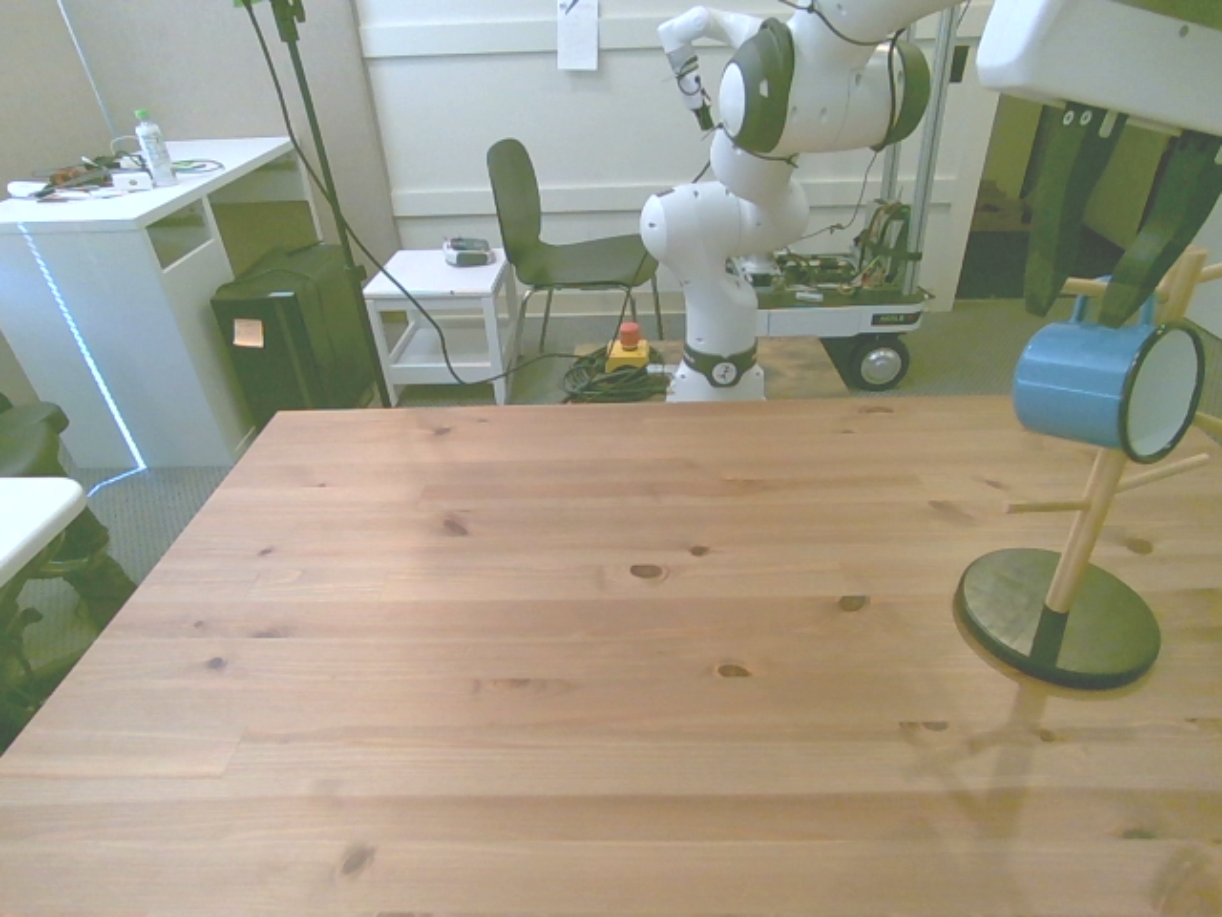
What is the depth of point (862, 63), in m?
0.72
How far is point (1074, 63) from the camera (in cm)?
34.5
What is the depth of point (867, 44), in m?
0.70
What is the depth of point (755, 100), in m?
0.73
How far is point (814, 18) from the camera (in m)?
0.69
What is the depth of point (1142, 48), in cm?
34.6
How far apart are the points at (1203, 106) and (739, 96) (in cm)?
44.8
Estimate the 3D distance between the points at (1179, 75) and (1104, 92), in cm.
3.6
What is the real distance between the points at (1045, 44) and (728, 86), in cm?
45.6
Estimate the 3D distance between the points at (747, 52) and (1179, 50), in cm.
44.9
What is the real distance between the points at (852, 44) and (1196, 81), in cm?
40.1
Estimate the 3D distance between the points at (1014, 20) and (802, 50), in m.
0.41
